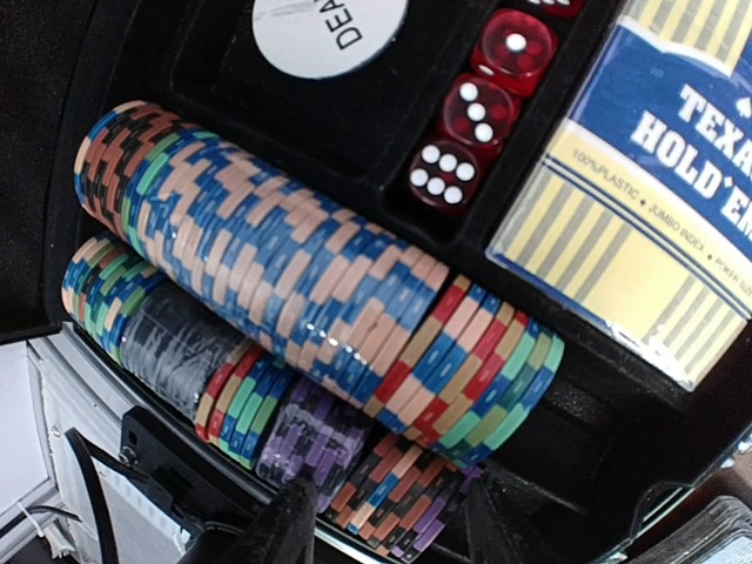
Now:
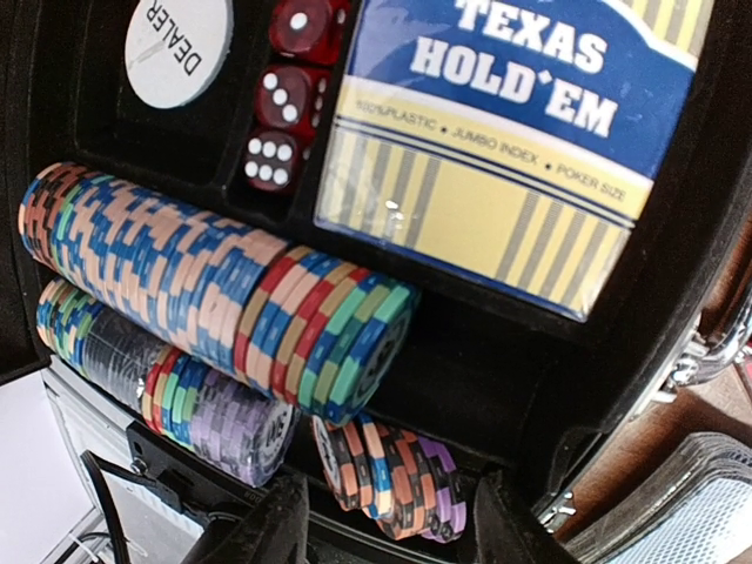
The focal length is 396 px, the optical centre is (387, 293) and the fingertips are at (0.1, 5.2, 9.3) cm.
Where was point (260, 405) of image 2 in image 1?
[357, 434]
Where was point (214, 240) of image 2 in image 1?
[372, 247]
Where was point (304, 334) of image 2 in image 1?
[478, 375]
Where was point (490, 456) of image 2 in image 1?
[558, 498]
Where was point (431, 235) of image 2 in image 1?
[601, 294]
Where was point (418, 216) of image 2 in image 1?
[596, 274]
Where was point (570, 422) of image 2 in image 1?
[657, 476]
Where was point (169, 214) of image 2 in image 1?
[307, 201]
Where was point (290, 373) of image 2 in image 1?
[448, 412]
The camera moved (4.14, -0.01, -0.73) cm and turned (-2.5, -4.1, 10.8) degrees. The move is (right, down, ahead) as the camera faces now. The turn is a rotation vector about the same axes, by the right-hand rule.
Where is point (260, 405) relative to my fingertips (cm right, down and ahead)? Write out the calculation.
In image 1: (357, 434)
Lens distortion: small
Corrected for the turn = (357, 434) rotated by (2.5, 4.1, -10.8) degrees = (410, 415)
Shift in x = 410 − 260 = 150 px
Pixels from centre = 410 − 387 = 23 px
Depth = (focal length × move right − pixels from centre × move ahead) / shift = (396 × 4.14 − 23 × (-0.73)) / 150 = (1639.44 − (-16.79)) / 150 = 1656.23 / 150 = 11.0 cm
Right of the camera ≈ -3.8 cm
Down from the camera ≈ 3.4 cm
Offset = (right, down, depth) − fingertips = (-3.8, 3.4, 11.0) − (0.1, 5.2, 9.3) = (-3.9, -1.8, 1.7) cm
Would closing now pinch that exact spot? no
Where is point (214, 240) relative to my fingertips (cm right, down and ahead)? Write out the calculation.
In image 1: (372, 247)
Lens distortion: small
Corrected for the turn = (372, 247) rotated by (2.5, 4.1, -10.8) degrees = (390, 231)
Shift in x = 390 − 214 = 176 px
Pixels from centre = 390 − 387 = 3 px
Depth = (focal length × move right − pixels from centre × move ahead) / shift = (396 × 4.14 − 3 × (-0.73)) / 176 = (1639.44 − (-2.19)) / 176 = 1641.63 / 176 = 9.3 cm
Right of the camera ≈ -4.4 cm
Down from the camera ≈ -1.3 cm
Offset = (right, down, depth) − fingertips = (-4.4, -1.3, 9.3) − (0.1, 5.2, 9.3) = (-4.5, -6.5, 0.0) cm
Would closing now pinch that exact spot? no
